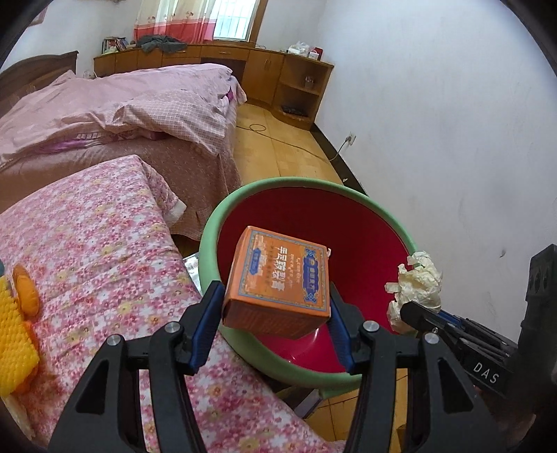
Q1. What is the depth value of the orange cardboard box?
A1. Roughly 96 millimeters.

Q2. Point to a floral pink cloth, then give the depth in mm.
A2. [104, 244], 164 millimeters

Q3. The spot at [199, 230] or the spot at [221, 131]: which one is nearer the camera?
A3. It looks like the spot at [221, 131] is nearer.

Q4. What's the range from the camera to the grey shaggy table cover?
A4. I can't spot any grey shaggy table cover.

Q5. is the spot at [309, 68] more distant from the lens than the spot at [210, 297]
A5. yes

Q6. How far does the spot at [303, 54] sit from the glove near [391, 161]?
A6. I can't find the glove in this picture.

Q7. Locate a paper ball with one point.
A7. [416, 282]

